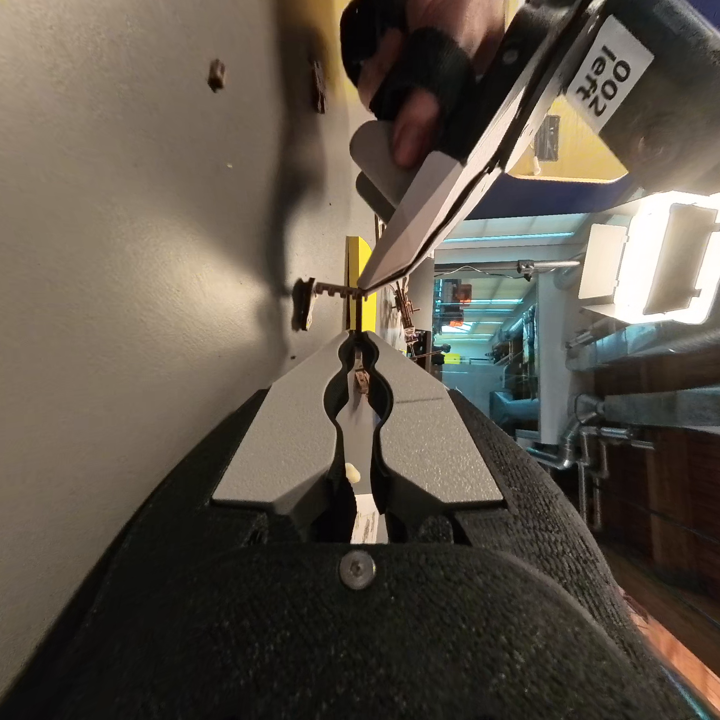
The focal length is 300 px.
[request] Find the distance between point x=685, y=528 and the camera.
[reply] 298 cm from the camera.
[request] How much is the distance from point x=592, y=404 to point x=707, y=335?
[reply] Roughly 200 cm.
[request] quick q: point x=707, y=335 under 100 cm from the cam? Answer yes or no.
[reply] No.
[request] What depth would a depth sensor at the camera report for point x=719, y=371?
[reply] 275 cm.
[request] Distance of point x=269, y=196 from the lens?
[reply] I'd say 11 cm.
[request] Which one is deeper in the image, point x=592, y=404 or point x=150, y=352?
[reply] I think point x=592, y=404.
